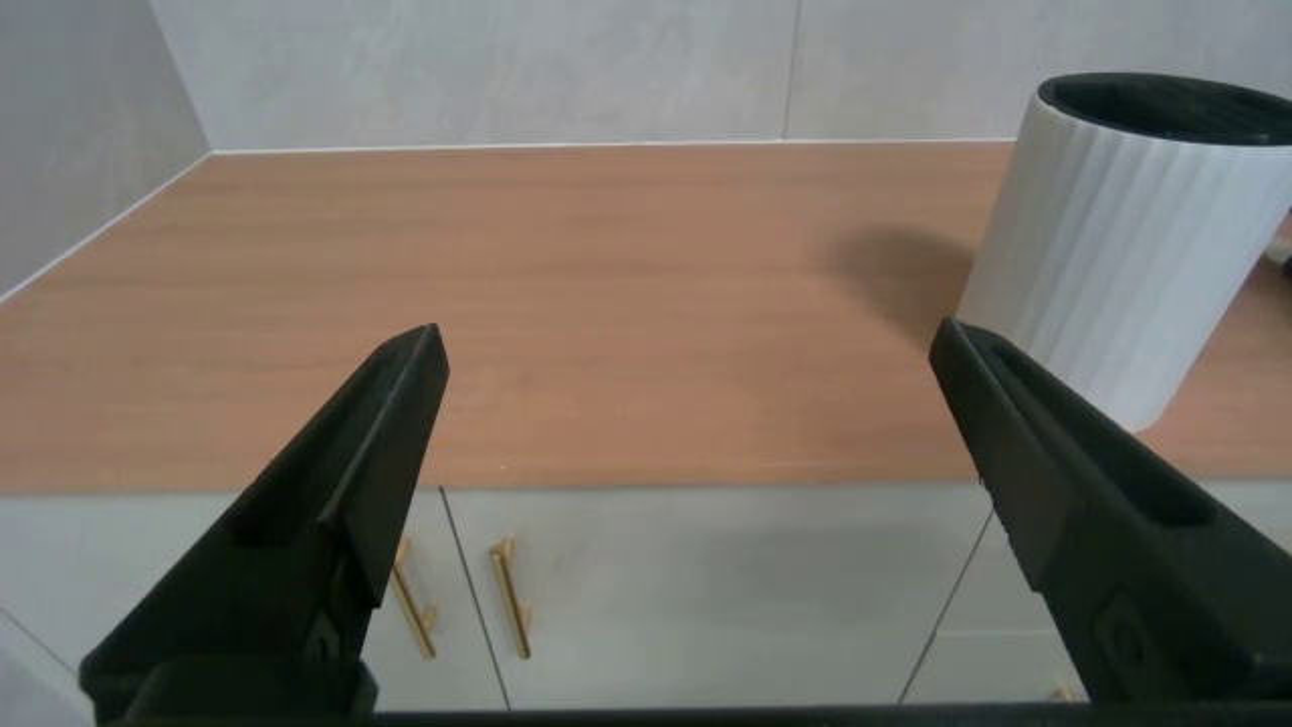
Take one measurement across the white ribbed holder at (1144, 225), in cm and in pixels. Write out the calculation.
Actual span ≈ 15.3 cm
Opposite edges: (1015, 143), (1240, 285)
Span in pixels = √((1240 - 1015)² + (285 - 143)²) = 266 px
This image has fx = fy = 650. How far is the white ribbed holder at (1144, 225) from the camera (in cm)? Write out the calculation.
Distance = focal length · actual span / span in pixels = 650 · 15.3 / 266 = 37.4 cm
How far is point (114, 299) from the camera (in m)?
0.61
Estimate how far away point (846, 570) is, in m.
0.53
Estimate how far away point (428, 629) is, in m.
0.56
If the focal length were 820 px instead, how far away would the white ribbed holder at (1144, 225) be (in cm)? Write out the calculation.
Distance = focal length · actual span / span in pixels = 820 · 15.3 / 266 = 47.2 cm
